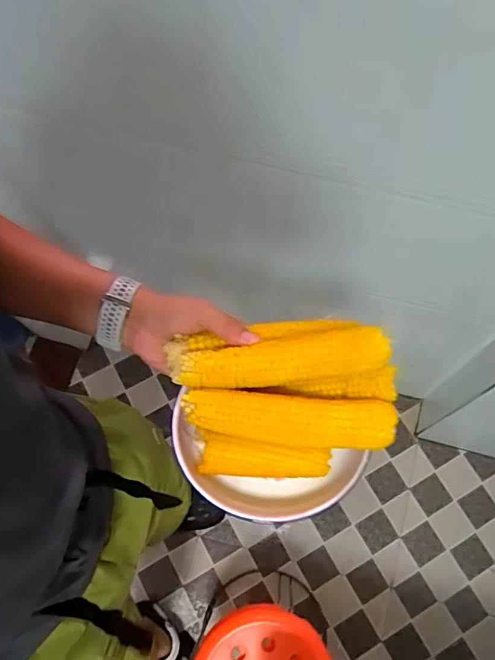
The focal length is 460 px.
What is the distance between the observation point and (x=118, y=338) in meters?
0.47

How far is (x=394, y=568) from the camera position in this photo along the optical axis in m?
1.27

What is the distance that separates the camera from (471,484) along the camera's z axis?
136.2cm

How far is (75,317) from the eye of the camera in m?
0.47

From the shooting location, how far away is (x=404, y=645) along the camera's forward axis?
3.910 feet

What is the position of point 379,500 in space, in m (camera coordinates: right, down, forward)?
(0.417, 0.539, 1.362)

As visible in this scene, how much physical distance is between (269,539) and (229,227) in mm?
908

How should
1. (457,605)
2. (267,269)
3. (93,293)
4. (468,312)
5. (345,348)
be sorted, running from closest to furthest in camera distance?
(345,348)
(93,293)
(468,312)
(267,269)
(457,605)

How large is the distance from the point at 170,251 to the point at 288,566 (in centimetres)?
94.8

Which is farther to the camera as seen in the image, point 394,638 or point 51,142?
point 394,638

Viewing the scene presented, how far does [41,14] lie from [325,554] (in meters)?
1.36

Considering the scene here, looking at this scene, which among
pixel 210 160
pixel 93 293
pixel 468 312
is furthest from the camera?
pixel 468 312

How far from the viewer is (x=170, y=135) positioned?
2.710 ft

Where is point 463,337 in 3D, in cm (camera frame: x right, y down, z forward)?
(52.4, 2.1, 107.8)

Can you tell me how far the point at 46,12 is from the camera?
72.3cm

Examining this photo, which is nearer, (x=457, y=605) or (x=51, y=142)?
(x=51, y=142)

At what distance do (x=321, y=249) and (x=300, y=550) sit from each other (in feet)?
2.94

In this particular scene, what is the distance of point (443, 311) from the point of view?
1.01m

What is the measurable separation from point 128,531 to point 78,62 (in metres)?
0.69

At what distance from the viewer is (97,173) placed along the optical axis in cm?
92.7

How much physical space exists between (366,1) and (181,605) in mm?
1416

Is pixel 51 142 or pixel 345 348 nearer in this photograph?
pixel 345 348

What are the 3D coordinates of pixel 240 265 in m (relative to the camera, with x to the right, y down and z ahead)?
(-0.010, -0.146, 1.126)
